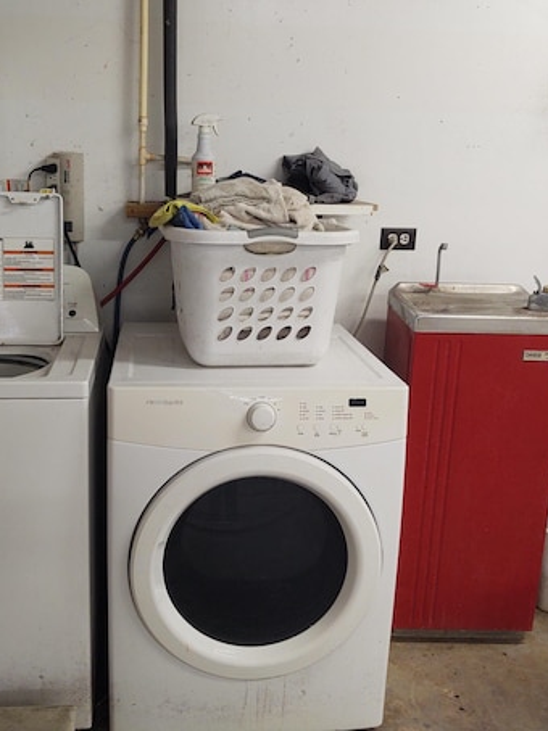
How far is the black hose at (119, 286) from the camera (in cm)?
212.3
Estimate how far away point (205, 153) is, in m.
1.953
